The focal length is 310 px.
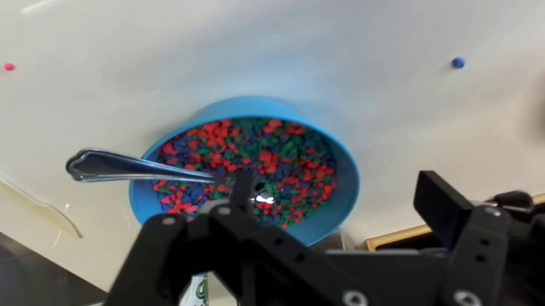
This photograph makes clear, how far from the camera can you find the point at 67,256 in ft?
1.290

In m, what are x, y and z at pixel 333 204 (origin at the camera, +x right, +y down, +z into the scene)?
(0.054, 0.047, 0.290)

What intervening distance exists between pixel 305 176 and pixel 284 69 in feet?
0.310

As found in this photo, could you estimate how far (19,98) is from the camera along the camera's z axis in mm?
238

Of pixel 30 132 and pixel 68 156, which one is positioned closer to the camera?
pixel 30 132

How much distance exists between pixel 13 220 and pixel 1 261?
65.4cm

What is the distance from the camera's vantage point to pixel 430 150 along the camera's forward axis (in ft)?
1.049

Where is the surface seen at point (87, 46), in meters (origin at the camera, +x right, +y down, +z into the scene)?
(-0.129, -0.075, 0.216)

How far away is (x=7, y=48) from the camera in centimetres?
21.2

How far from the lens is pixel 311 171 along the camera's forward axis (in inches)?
10.80

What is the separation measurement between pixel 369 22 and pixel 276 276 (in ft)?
0.660

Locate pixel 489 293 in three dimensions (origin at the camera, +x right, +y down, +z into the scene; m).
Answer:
(0.048, 0.031, 0.071)

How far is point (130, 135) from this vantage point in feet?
0.889

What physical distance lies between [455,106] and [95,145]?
32.4 cm

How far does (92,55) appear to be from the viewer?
0.221 metres

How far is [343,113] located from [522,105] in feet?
0.557

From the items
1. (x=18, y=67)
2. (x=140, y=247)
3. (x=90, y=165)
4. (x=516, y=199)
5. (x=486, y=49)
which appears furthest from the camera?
(x=516, y=199)

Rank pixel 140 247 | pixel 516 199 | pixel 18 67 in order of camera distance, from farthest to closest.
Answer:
pixel 516 199
pixel 18 67
pixel 140 247

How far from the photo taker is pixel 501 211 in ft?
0.383

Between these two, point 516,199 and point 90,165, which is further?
point 516,199

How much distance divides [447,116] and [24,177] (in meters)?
0.400

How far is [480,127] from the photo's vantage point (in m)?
0.304

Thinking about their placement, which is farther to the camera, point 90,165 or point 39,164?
point 39,164
